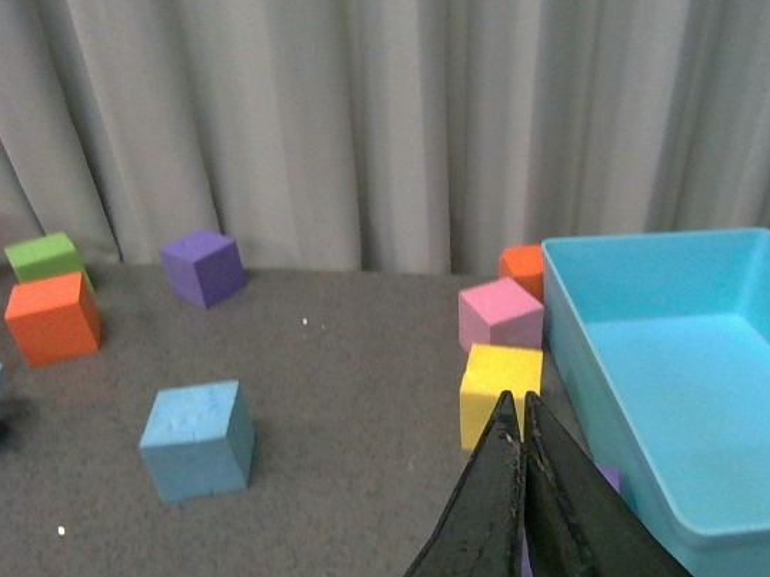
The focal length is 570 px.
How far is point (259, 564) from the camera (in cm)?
36.9
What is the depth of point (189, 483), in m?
0.405
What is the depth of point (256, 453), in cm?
45.1
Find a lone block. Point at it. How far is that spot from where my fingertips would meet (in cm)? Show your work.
Where the fingertips would meet: pixel (501, 406), depth ≈ 10.0 cm
Lone block: pixel (200, 439), depth ≈ 38.6 cm
Forward = object depth - fingertip depth = 38.6 - 10.0 = 28.6 cm
Right of the fingertips ≈ -18.3 cm
Down from the fingertips ≈ 8.7 cm
Total distance = √(forward² + right² + down²) = √(28.6² + (-18.3)² + 8.7²) = 35.1 cm
